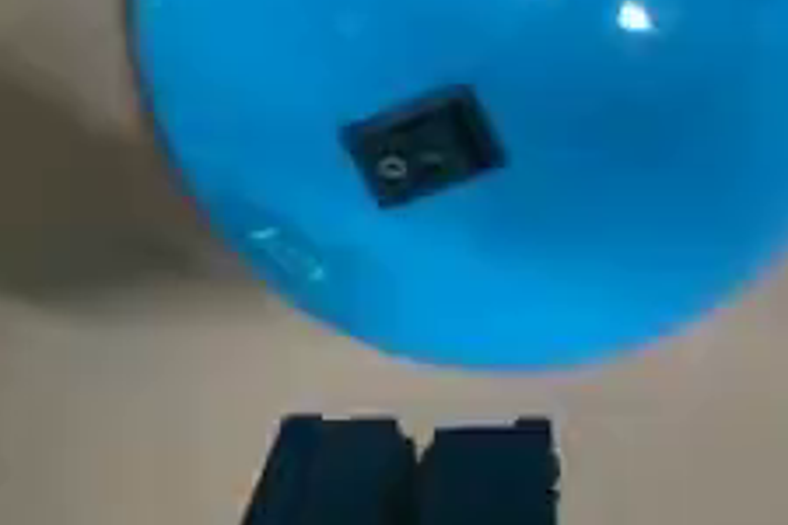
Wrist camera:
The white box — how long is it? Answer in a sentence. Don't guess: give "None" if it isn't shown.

None

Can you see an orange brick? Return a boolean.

false

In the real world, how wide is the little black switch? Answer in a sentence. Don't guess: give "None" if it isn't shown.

A grasp on the little black switch requires a jaw opening of about 1.4 centimeters.

